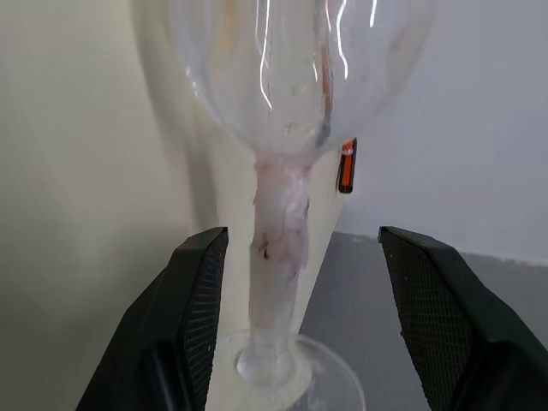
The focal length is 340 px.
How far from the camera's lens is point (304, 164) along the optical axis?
0.092 metres

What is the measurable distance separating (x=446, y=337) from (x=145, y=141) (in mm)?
85

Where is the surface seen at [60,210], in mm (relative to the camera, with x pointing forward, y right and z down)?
(71, -45, 1)

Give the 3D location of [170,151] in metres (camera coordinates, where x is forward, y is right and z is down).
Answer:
(0.100, -0.030, -0.017)

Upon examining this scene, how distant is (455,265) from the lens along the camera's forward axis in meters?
0.073

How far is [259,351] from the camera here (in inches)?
4.84

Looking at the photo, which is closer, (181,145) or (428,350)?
(428,350)

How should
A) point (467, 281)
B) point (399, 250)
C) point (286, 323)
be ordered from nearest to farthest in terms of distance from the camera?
point (467, 281)
point (399, 250)
point (286, 323)

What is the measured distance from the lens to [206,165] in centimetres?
11.8

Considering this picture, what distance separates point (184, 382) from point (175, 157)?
0.210 ft

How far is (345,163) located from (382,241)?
1.357 feet

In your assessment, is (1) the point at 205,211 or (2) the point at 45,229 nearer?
(2) the point at 45,229

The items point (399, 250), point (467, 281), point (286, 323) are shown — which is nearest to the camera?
point (467, 281)

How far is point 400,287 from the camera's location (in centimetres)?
8.9

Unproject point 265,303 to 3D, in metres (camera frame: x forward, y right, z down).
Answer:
(0.107, -0.002, 0.031)

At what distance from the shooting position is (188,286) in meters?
0.066

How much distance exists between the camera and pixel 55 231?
70mm

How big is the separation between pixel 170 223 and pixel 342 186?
419 millimetres

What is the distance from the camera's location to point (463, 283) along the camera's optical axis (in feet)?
0.221

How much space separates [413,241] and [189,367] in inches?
2.33

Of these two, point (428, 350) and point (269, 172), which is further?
point (269, 172)

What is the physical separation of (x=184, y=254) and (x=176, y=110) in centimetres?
4.6

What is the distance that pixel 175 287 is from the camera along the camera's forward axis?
0.066m
